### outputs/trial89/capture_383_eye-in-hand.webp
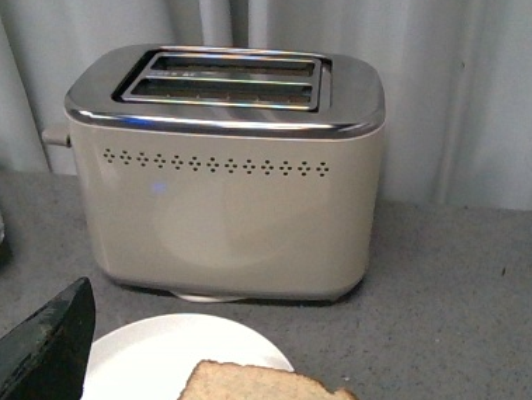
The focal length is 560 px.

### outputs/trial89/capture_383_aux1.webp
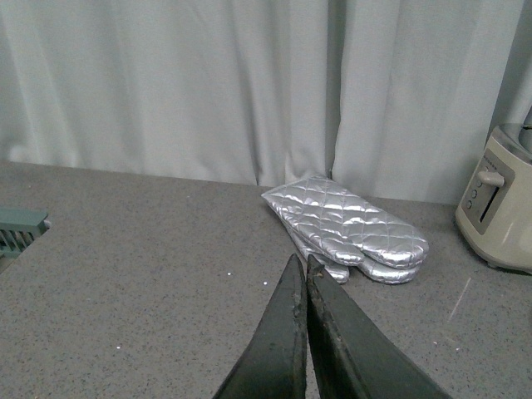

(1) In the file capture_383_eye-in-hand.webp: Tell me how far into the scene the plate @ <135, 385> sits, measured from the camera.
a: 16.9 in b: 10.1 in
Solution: a
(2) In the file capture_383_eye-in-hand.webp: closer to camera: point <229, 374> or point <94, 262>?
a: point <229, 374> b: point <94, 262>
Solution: a
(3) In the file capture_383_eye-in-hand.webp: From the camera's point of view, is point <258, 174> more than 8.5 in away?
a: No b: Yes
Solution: b
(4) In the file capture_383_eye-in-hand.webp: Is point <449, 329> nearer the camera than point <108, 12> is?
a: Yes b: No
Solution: a
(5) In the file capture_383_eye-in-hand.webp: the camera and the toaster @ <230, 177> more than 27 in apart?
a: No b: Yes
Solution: a
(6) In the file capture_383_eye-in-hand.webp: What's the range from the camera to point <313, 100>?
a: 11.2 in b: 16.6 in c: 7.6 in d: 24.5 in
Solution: b
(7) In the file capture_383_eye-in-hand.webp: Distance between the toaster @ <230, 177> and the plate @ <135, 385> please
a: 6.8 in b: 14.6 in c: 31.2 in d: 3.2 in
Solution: a
